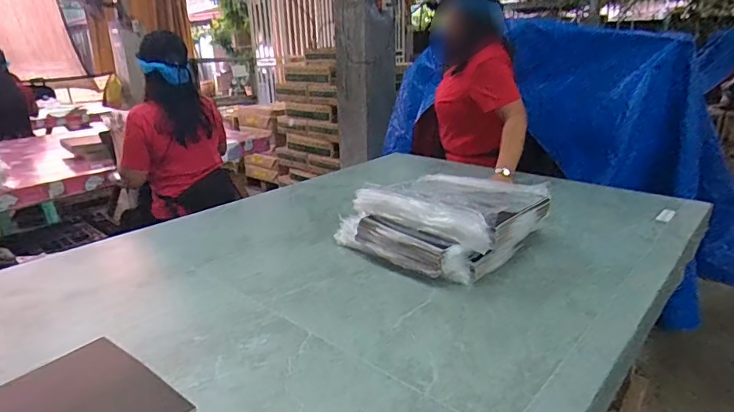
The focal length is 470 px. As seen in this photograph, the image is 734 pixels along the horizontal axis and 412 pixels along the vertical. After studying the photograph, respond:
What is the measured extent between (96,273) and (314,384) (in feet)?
2.243

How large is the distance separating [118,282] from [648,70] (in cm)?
218.5

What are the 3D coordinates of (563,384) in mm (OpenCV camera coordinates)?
(289, 263, 687)

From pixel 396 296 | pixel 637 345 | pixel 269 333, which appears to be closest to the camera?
pixel 269 333

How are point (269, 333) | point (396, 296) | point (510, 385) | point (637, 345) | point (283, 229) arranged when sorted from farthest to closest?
point (637, 345), point (283, 229), point (396, 296), point (269, 333), point (510, 385)

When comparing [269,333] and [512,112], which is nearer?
[269,333]

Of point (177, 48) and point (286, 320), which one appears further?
point (177, 48)

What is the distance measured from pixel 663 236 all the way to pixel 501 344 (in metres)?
0.759

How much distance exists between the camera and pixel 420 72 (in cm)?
246.1

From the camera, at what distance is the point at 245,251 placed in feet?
4.005

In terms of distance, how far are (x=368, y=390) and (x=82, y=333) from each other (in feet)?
1.855

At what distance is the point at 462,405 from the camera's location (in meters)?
0.664

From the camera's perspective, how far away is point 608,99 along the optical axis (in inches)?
80.81

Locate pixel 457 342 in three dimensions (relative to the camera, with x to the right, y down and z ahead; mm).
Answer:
(156, 235, 802)

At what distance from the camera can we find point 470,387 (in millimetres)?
701

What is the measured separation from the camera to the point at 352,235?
1.163m

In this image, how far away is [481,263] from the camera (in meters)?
0.994

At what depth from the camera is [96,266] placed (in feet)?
3.705

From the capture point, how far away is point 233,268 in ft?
3.695

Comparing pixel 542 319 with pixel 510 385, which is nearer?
pixel 510 385

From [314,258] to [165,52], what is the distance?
1.110 metres

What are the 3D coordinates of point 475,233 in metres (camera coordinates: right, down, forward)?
(0.225, 0.058, 0.968)

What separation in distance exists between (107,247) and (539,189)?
3.729 feet
